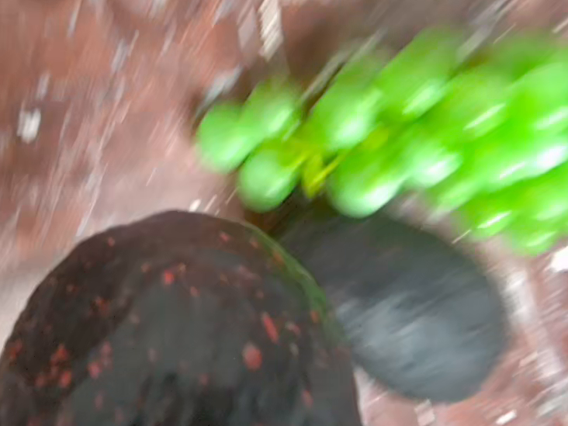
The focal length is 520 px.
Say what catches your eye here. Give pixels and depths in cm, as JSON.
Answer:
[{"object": "dark avocado", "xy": [418, 315], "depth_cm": 17.9}]

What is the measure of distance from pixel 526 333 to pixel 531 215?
9.7 cm

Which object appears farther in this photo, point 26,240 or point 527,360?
point 527,360

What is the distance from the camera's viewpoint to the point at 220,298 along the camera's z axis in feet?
0.230

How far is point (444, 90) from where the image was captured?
0.177 m

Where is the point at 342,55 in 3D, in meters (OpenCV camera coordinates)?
(0.021, -0.058, 0.207)

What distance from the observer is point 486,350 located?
0.192 metres

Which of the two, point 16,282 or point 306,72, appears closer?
point 16,282

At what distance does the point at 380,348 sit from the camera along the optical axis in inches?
7.04

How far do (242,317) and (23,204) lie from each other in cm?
12.1

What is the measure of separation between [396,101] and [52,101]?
0.365 feet

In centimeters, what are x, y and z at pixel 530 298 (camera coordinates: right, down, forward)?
(10.9, 3.4, 28.4)

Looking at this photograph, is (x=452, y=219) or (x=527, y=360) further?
(x=527, y=360)

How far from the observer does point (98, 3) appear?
0.516 ft

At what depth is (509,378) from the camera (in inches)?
11.36

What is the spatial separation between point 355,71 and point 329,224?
51mm

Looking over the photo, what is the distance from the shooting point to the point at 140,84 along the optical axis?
170 mm

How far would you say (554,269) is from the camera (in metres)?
0.288
